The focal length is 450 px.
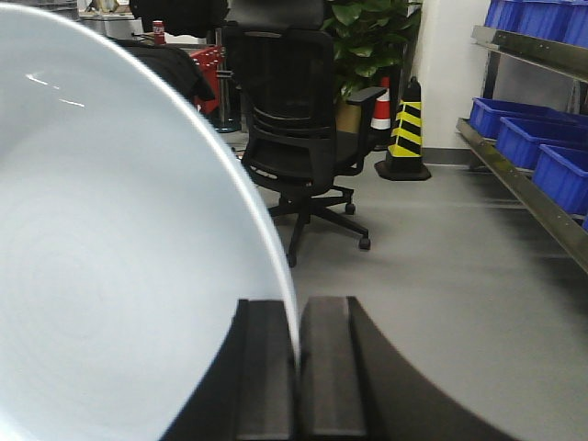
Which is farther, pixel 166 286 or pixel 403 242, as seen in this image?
pixel 403 242

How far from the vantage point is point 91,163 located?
16.5cm

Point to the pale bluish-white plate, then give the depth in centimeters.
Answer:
[110, 257], 16.8 centimeters

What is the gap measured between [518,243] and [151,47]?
6.279 ft

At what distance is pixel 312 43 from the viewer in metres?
1.64

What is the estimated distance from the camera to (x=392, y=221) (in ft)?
7.76

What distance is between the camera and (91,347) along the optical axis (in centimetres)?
17.0

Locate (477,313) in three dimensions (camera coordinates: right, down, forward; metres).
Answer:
(0.678, 0.400, 1.687)

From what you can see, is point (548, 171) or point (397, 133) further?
point (397, 133)

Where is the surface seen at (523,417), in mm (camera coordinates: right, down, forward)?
(641, 593, 1277)

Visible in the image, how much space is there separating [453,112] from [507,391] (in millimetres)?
2027

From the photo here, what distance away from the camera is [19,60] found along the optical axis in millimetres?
143

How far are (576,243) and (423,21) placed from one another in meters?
2.11

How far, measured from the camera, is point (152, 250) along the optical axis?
0.543 ft

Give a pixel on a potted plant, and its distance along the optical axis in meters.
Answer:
[367, 37], 3.219 meters

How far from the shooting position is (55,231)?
6.70 inches

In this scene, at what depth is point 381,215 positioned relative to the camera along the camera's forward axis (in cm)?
243.3

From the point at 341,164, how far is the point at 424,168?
1.22 metres

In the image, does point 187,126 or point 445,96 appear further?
point 445,96
